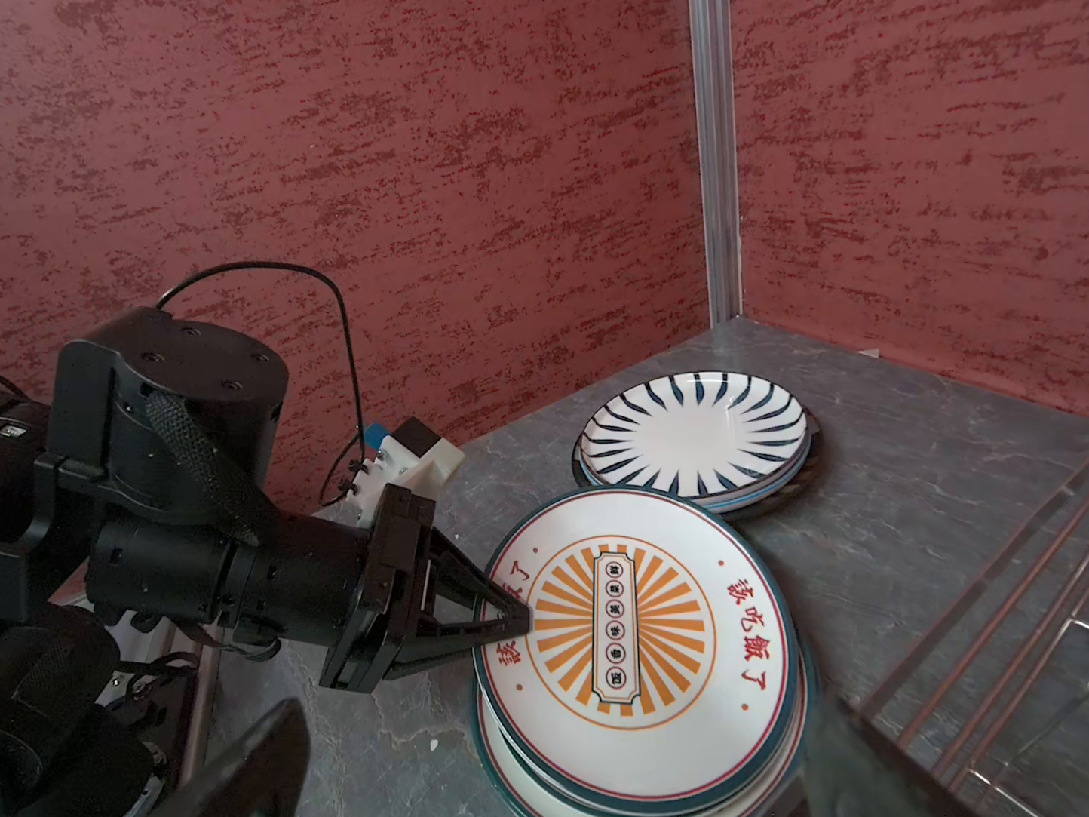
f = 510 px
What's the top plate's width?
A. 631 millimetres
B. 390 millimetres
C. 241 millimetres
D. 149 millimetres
D

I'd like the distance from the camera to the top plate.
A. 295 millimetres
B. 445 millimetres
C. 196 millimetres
A

